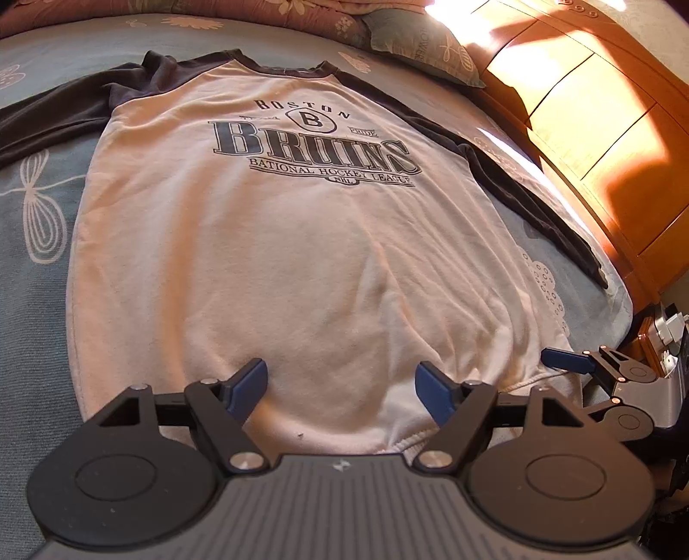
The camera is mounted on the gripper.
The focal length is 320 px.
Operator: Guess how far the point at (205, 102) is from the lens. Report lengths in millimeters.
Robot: 272 millimeters
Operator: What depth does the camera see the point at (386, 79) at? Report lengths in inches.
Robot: 23.6 inches
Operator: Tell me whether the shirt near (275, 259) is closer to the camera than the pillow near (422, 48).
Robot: yes
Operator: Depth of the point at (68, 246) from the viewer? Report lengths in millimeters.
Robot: 147 millimeters
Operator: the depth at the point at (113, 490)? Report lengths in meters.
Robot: 0.042 meters
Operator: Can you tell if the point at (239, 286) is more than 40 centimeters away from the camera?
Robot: no
